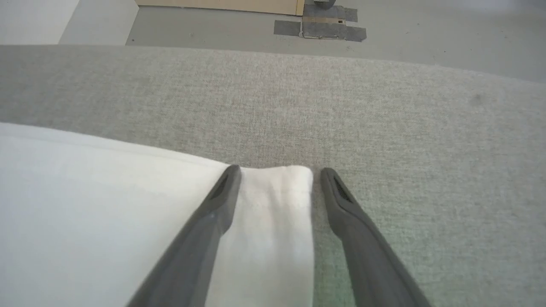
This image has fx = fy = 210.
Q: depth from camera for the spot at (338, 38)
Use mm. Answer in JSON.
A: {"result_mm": 573}
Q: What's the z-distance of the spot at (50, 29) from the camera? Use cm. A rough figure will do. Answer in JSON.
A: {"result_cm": 39}
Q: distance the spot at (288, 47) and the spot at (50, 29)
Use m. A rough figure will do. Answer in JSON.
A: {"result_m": 0.52}
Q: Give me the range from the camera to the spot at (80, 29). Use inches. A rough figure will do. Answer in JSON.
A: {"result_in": 17}
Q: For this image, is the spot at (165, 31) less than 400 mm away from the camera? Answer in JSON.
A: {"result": false}
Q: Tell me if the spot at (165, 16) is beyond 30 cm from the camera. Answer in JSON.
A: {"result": true}
